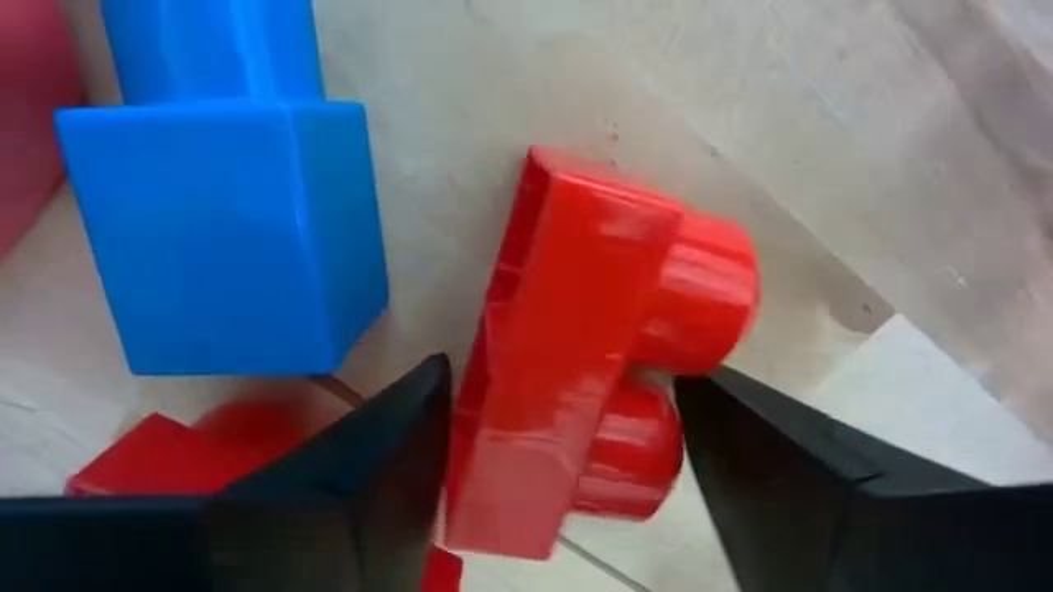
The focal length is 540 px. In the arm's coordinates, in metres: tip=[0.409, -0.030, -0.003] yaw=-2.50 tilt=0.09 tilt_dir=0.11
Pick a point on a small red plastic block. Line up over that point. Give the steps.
Small red plastic block: at (622, 293)
Going straight down, the gripper lands at: (575, 384)
Offset right in the picture ~ 0.005 m
Offset up in the picture ~ 0.029 m
Picture right, in the arm's axes = (cos(yaw), sin(yaw)) = (cos(-2.50), sin(-2.50)) = (-0.801, -0.598)
Picture up, in the arm's axes = (-sin(yaw), cos(yaw)) = (0.598, -0.801)
Move = offset right * picture right + offset up * picture up = 0.005 * (-0.801, -0.598) + 0.029 * (0.598, -0.801) = (0.013, -0.026) m
Goal = tip + move = (0.409, -0.030) + (0.013, -0.026) = (0.422, -0.056) m
Distance to move = sqrt(0.013**2 + (-0.026)**2) = 0.029 m
Lined up before the move (within 0.02 m)? 0.029 >= 0.02, so no
